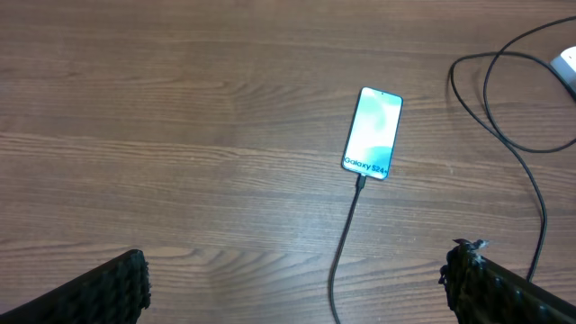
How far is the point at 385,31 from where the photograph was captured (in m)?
0.568

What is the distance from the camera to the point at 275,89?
1.691ft

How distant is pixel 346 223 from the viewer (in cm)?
44.7

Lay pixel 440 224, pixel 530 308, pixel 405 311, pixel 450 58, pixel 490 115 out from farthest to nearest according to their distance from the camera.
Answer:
pixel 450 58 → pixel 490 115 → pixel 440 224 → pixel 405 311 → pixel 530 308

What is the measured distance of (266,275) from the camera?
42.0cm

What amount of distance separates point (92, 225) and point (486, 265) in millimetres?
497

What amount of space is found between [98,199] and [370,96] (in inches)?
18.49

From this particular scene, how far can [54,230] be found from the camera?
425mm

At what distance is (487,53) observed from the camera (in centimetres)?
56.2

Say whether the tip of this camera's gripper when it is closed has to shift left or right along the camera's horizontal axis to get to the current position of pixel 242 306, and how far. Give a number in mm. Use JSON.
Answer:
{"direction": "left", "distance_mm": 63}

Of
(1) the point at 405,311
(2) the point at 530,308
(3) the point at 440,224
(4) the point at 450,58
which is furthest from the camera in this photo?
(4) the point at 450,58

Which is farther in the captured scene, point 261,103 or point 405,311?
point 261,103

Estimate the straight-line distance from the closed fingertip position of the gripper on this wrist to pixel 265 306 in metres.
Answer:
0.355

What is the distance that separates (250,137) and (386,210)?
0.810 ft

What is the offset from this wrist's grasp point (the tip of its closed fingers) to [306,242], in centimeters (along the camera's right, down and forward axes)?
(2.7, 8.6, 34.1)

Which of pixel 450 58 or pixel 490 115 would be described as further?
pixel 450 58

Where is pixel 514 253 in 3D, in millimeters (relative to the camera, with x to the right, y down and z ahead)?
(347, 140, 445)

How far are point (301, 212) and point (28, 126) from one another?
46.6cm

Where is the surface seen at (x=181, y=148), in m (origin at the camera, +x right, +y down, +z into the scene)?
(-0.174, -0.022, 0.472)

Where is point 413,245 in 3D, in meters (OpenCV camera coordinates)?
(0.190, 0.126, 0.443)

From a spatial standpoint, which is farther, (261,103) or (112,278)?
(261,103)

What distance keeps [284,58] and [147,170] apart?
0.306m

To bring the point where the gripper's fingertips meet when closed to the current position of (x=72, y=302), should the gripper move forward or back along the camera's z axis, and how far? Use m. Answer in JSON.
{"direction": "back", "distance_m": 0.034}

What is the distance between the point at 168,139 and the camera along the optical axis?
477mm

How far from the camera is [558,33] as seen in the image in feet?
1.920

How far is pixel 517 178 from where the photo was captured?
0.484 meters

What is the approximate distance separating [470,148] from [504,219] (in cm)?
12.3
